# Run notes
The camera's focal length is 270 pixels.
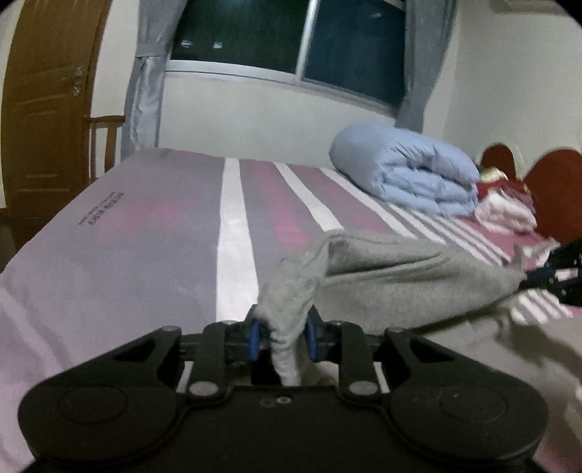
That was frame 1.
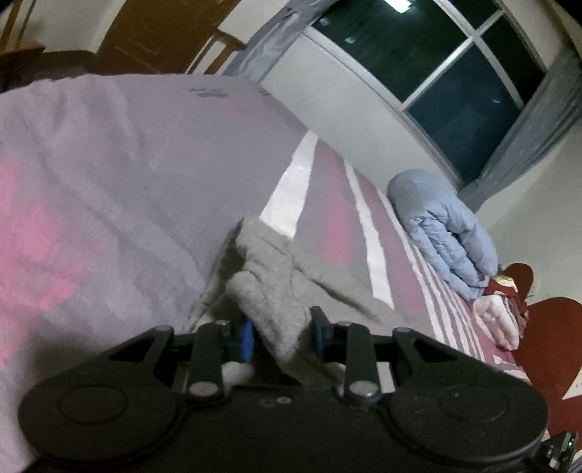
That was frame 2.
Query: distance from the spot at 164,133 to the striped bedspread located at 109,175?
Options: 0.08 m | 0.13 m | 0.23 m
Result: 0.13 m
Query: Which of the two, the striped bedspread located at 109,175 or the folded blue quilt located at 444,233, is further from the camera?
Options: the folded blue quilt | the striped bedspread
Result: the folded blue quilt
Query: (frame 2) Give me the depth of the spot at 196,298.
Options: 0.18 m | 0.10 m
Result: 0.18 m
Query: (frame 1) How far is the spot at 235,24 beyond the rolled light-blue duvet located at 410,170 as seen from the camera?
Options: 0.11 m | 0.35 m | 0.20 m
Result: 0.35 m
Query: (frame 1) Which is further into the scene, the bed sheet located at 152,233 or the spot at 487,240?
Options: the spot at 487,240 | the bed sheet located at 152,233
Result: the spot at 487,240
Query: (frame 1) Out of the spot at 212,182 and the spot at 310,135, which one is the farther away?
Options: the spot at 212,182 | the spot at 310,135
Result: the spot at 310,135
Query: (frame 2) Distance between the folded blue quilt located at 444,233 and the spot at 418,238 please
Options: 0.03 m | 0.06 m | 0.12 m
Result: 0.12 m
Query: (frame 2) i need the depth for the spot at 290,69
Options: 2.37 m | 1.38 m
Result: 1.38 m
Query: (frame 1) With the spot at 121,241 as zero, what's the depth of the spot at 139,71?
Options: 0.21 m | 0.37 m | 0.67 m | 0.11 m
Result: 0.67 m
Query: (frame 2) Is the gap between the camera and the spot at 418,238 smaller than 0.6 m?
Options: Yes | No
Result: No
